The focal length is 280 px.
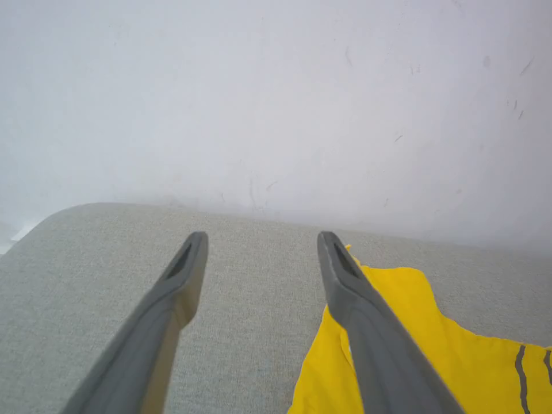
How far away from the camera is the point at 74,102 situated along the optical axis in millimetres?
455

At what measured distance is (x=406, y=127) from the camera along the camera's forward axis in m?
0.462

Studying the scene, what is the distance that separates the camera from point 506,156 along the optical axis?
483 mm

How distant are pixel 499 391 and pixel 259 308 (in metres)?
0.230

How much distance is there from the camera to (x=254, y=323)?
0.284m

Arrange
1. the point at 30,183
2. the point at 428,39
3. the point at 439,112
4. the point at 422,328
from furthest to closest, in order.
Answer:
1. the point at 30,183
2. the point at 439,112
3. the point at 428,39
4. the point at 422,328

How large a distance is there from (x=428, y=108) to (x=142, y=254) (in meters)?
0.466

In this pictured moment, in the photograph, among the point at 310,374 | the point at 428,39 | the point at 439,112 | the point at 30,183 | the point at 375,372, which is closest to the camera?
the point at 375,372

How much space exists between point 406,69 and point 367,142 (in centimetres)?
12.2

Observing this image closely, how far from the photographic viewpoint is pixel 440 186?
52.4cm

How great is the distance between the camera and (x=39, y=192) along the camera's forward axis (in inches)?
22.47

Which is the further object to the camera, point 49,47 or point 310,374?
point 49,47

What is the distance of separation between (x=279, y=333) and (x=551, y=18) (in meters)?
0.543

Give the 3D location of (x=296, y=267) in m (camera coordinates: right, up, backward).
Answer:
(0.026, -0.076, -0.358)

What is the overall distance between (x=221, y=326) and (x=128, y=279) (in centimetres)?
12.3

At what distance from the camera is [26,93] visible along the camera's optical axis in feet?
1.471

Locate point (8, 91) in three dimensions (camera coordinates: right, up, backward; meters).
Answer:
(-0.445, 0.193, -0.446)

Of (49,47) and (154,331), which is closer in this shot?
(154,331)

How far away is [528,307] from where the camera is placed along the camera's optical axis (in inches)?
13.58

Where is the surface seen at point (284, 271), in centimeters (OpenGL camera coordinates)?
(1.1, -7.8, -35.0)

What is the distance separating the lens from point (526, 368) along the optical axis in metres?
0.268

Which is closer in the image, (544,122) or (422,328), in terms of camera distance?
(422,328)

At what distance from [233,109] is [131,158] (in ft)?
0.706
